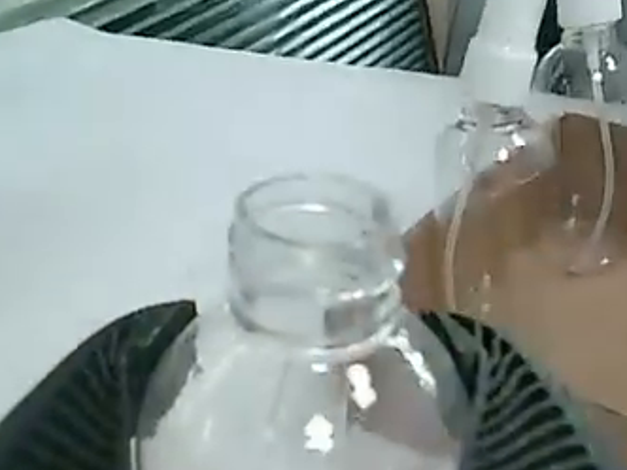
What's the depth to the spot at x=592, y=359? Close to 0.360 metres.
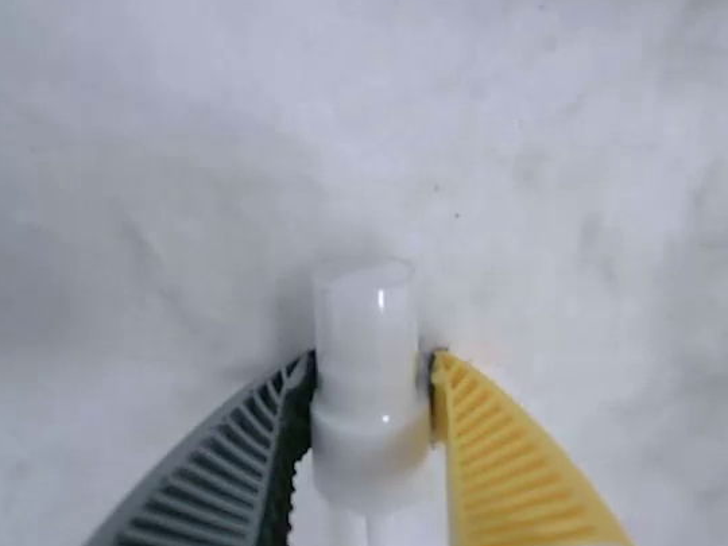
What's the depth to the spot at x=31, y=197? Close to 0.123 metres.
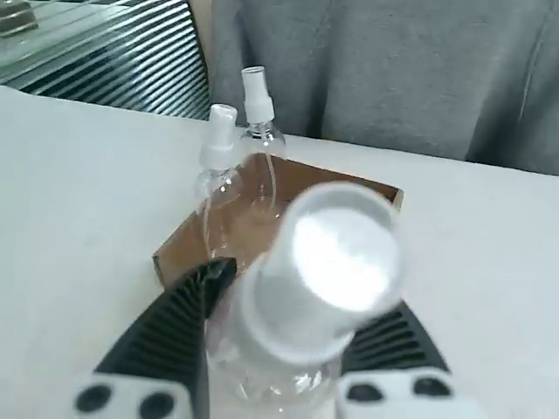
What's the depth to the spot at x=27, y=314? Close to 0.336 metres.
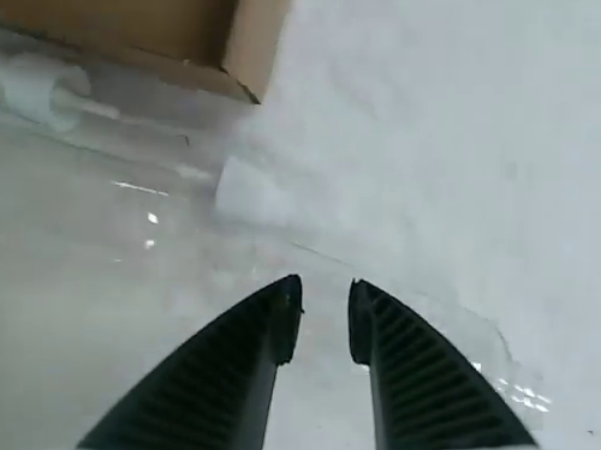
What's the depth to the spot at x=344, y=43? Close to 0.208 metres.
